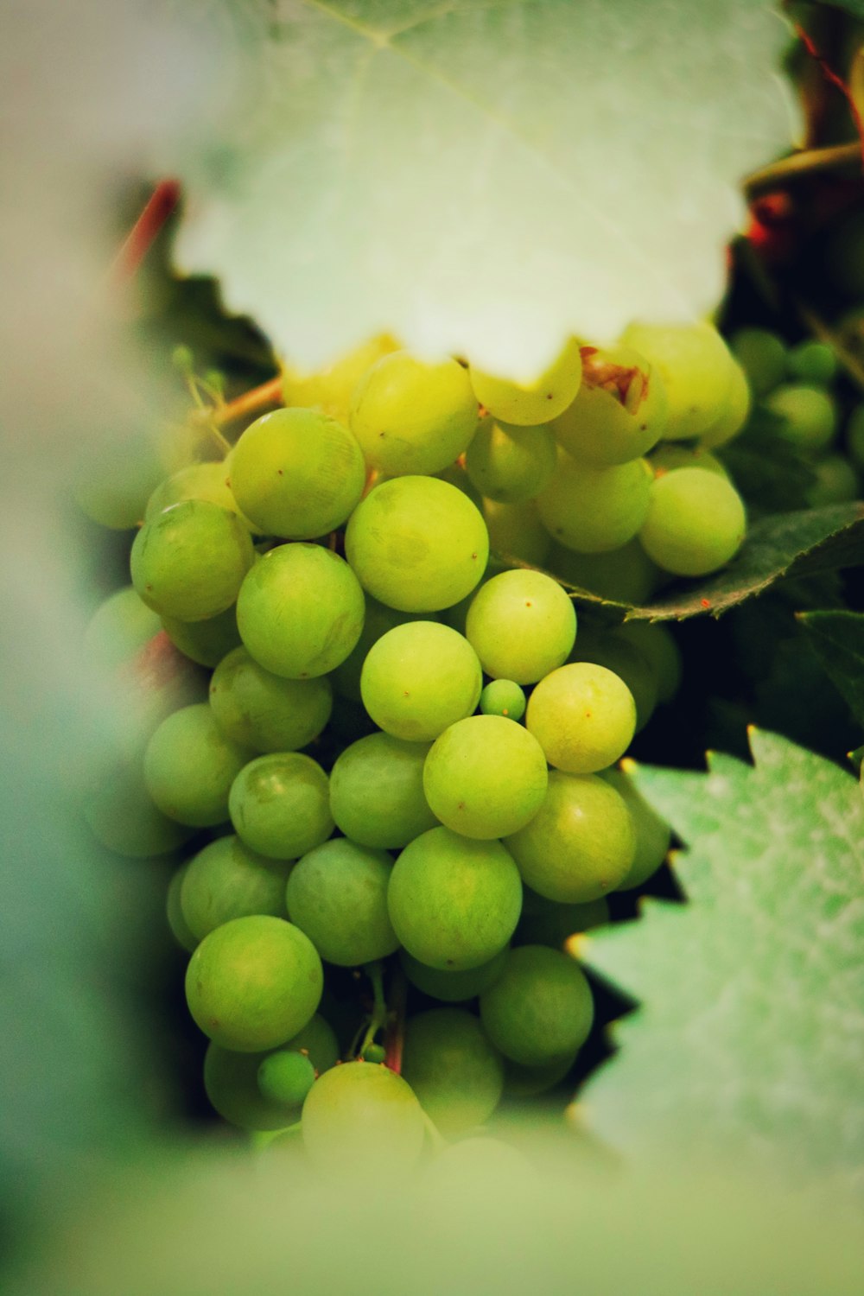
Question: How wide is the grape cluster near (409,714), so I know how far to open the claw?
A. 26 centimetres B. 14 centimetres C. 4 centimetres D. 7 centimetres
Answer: D. 7 centimetres

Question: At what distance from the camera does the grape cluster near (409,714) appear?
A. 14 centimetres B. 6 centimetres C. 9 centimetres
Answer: A. 14 centimetres

